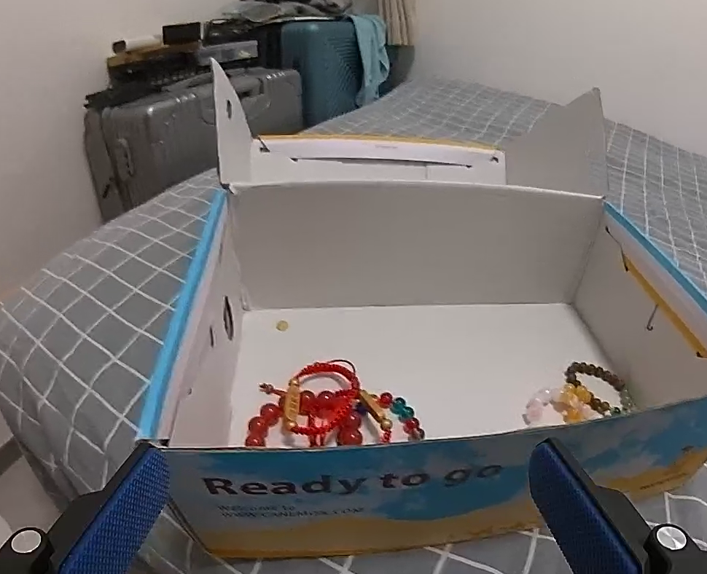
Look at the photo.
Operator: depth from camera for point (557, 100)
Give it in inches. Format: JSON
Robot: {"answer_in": 45.0}
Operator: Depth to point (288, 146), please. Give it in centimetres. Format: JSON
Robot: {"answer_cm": 55.6}
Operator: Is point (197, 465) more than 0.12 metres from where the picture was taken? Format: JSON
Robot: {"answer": true}
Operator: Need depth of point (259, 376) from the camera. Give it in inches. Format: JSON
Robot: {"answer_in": 12.9}
